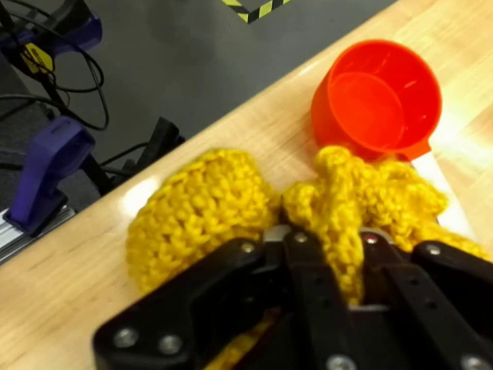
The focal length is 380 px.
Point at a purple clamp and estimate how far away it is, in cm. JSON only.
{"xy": [61, 147], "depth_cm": 24.2}
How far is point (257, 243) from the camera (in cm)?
12.3
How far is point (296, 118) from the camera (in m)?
0.234
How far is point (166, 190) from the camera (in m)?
0.168
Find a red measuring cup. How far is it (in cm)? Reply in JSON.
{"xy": [376, 103], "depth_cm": 22.3}
